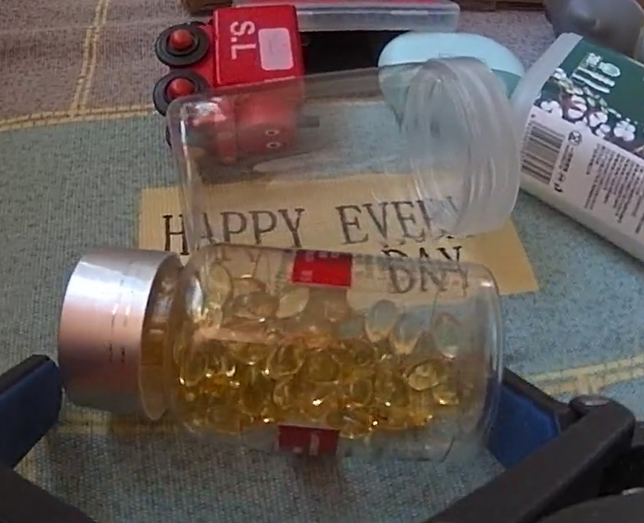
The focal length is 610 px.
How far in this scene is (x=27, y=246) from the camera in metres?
0.18

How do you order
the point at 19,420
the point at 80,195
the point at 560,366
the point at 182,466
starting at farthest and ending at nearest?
the point at 80,195 > the point at 560,366 > the point at 182,466 > the point at 19,420

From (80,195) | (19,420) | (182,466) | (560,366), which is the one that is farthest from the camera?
(80,195)

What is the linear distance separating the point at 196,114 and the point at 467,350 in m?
0.11

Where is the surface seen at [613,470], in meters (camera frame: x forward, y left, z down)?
(0.087, -0.047, 0.034)

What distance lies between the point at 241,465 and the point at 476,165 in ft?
0.33

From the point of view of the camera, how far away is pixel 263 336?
0.12 meters

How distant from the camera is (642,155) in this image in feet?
0.53

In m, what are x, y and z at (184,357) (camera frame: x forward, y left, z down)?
(0.122, 0.028, 0.020)

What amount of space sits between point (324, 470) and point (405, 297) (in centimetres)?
5.0

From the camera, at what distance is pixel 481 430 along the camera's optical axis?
121 millimetres

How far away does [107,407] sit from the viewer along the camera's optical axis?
0.416 ft

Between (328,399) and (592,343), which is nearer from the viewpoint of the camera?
(328,399)

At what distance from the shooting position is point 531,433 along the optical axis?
11.0cm

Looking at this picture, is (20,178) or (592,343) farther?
(20,178)

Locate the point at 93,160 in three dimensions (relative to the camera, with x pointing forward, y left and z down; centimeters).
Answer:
(20.6, 8.1, -3.5)

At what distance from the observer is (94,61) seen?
0.796ft

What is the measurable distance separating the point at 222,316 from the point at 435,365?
1.72 inches

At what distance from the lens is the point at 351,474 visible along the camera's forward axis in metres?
0.14

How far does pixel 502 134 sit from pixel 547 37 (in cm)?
14.8

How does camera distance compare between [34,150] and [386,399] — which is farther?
[34,150]

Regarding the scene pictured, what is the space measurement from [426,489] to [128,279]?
0.09m

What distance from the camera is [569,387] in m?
0.16
